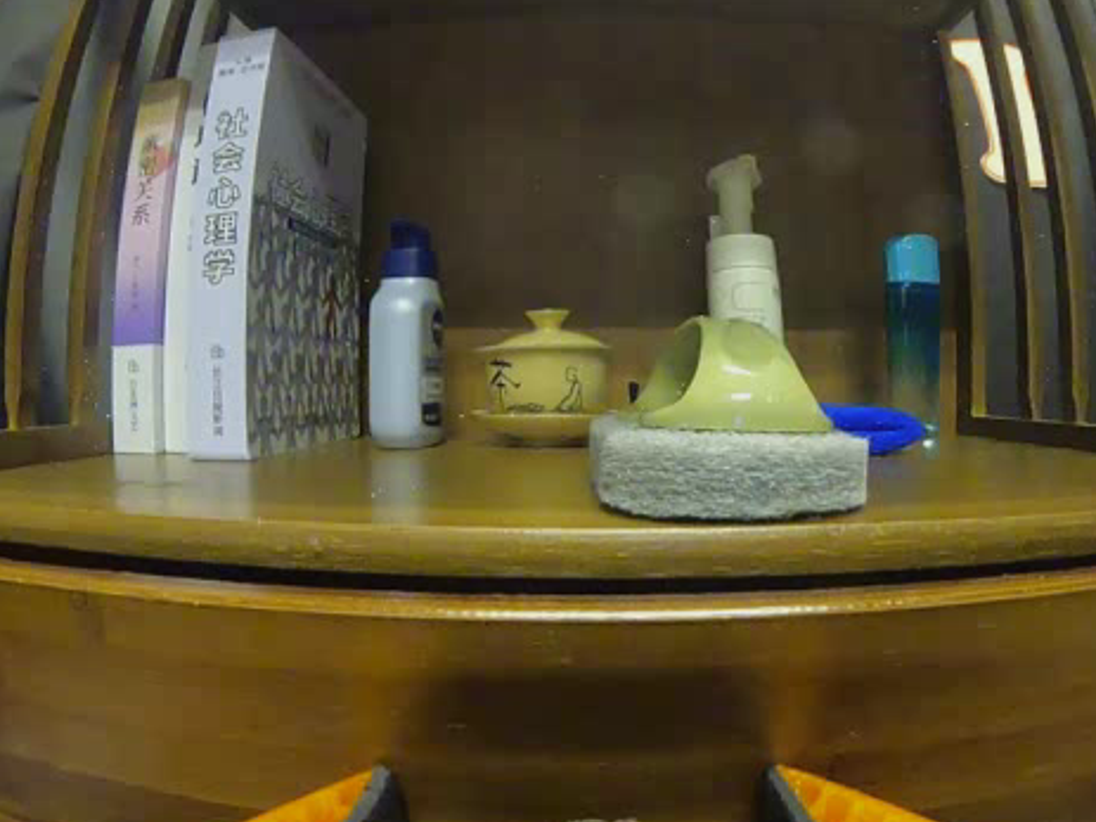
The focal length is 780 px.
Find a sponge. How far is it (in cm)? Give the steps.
Pixel: (671, 472)
Opposite edges: (591, 462), (865, 483)
Span in the image = √((865 − 591)² + (483 − 462)²) = 275 px
Real span ≈ 7.1 cm
Distance = focal length × real span / span in the image = 780 × 7.1 / 275 = 20.1 cm
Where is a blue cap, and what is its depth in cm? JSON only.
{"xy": [912, 252], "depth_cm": 41.5}
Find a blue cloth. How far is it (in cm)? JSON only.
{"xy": [893, 429], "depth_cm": 35.7}
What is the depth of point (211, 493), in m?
0.224
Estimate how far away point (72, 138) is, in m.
0.296
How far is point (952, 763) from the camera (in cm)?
14.6
